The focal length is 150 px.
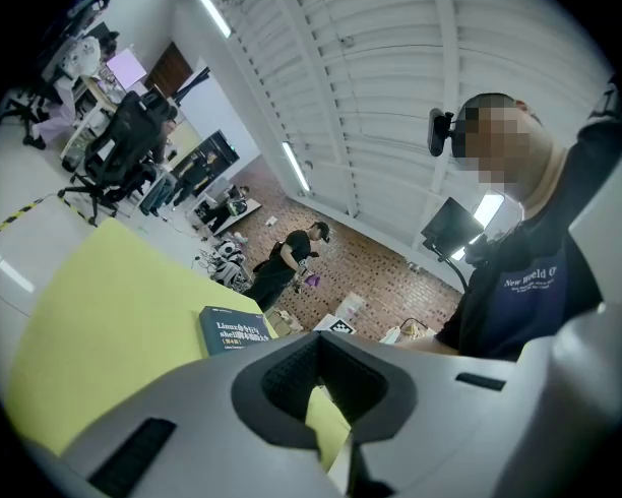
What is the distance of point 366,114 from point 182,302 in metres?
2.425

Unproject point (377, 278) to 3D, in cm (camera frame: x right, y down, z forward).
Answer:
(115.8, 52.0, 251.6)

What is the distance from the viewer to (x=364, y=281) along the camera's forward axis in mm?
2581

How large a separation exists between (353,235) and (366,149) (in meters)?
1.663

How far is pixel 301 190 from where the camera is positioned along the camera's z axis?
4504mm

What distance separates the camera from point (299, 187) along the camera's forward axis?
14.405ft

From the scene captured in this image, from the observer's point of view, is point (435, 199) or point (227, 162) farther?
point (227, 162)

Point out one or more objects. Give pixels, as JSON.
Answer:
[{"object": "book", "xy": [236, 329]}, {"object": "person", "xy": [288, 260]}]

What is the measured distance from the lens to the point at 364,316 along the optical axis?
227.5 cm

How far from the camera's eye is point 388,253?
8.770 feet

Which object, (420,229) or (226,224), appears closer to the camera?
(420,229)

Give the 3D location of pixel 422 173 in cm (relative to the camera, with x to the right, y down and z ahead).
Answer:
(142.9, -99.8, 162.1)

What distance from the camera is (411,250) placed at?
8.286 ft

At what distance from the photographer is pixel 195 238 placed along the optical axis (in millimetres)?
2729

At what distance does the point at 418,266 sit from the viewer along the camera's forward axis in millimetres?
2351

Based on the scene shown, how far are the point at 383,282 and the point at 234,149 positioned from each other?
8.680m

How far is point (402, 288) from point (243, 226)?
4568mm

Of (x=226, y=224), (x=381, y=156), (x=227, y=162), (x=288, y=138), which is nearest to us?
(x=381, y=156)
